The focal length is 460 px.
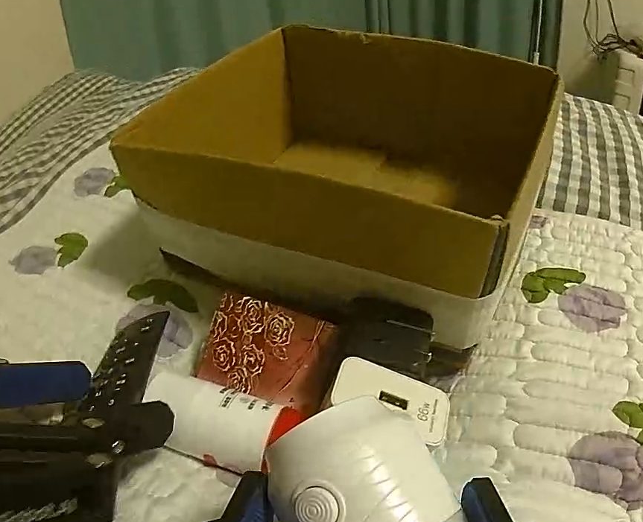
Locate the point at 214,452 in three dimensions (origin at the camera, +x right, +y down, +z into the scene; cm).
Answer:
(-4.9, 8.1, 18.5)

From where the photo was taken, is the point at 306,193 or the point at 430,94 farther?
the point at 430,94

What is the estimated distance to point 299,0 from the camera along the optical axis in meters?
1.65

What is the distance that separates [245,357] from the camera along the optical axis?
0.748ft

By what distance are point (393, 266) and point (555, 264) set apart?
6.10 inches

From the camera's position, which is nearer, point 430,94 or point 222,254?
point 222,254

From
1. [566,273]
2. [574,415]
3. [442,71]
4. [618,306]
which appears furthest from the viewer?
[442,71]

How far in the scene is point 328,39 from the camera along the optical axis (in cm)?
33.8

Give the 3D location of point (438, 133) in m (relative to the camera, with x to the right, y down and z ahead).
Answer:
(0.089, -0.104, 0.349)

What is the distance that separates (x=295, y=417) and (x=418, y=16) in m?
2.33

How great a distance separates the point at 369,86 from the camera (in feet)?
1.15

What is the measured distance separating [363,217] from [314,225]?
0.084 ft

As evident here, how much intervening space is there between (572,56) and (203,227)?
6.980 ft

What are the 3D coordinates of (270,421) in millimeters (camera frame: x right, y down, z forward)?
(-23, 67, 186)

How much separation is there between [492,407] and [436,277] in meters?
0.08

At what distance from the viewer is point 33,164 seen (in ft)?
1.55

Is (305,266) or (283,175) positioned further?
(305,266)

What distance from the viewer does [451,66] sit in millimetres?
308

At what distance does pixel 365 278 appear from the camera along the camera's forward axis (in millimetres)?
215

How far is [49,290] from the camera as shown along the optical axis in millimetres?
293

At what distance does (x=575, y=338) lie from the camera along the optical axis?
238mm

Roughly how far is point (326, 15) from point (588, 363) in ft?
6.57

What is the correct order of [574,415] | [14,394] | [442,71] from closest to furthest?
[14,394]
[574,415]
[442,71]
